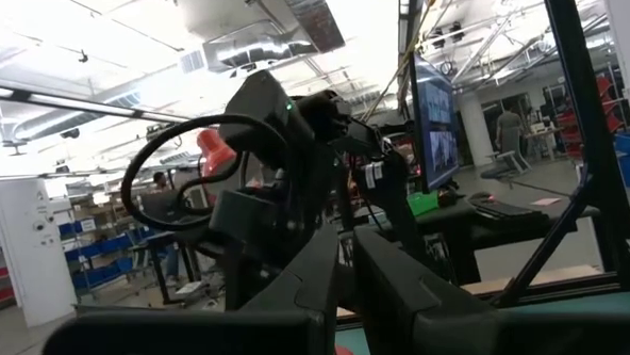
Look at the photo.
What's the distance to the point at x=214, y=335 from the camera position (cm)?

3.4cm

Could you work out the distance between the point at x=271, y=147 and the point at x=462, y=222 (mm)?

1073mm

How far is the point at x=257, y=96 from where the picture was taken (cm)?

27.4cm

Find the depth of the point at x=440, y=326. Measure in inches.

2.0in

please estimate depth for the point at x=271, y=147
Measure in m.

0.300m

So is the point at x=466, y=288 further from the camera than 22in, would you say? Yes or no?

yes

